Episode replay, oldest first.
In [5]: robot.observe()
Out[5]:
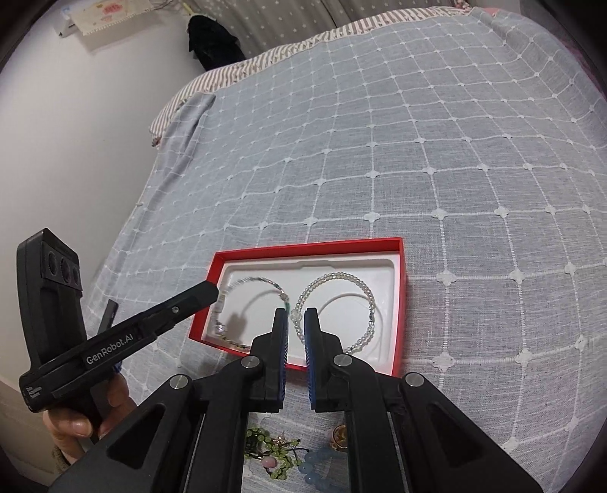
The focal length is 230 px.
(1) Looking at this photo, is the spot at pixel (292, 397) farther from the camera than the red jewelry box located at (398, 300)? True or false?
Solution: true
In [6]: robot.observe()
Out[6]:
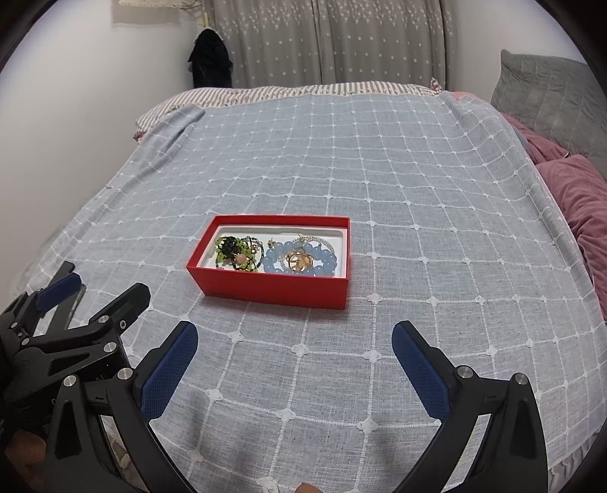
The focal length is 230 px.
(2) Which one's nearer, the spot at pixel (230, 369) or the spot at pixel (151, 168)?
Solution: the spot at pixel (230, 369)
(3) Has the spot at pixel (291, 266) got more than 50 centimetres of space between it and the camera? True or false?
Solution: false
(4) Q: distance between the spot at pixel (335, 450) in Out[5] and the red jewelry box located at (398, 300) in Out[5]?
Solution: 12.7 centimetres
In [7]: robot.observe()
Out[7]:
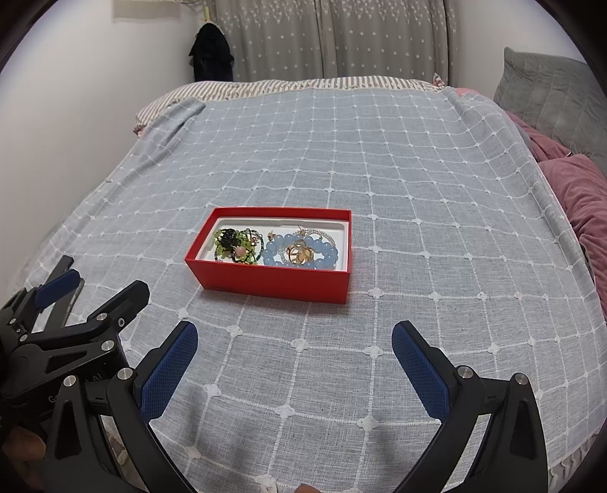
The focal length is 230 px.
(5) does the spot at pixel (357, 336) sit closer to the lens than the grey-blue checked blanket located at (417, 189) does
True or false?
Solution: true
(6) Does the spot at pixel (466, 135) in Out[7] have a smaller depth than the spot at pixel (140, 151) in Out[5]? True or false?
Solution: true
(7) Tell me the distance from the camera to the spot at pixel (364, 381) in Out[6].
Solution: 18.6 centimetres
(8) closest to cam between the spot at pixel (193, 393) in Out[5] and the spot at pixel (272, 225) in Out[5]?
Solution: the spot at pixel (193, 393) in Out[5]
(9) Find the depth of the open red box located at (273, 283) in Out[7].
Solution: 23.8 centimetres
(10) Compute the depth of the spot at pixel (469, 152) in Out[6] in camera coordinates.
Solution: 47.7 centimetres
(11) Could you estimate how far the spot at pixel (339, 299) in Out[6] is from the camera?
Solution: 23.5 centimetres
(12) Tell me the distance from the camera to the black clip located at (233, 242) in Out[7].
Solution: 26.8 centimetres
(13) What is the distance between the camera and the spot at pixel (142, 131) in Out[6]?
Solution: 79.0 centimetres
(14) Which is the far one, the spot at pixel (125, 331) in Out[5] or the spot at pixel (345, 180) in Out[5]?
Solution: the spot at pixel (345, 180) in Out[5]
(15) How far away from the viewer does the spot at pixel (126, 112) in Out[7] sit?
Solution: 124.5 centimetres
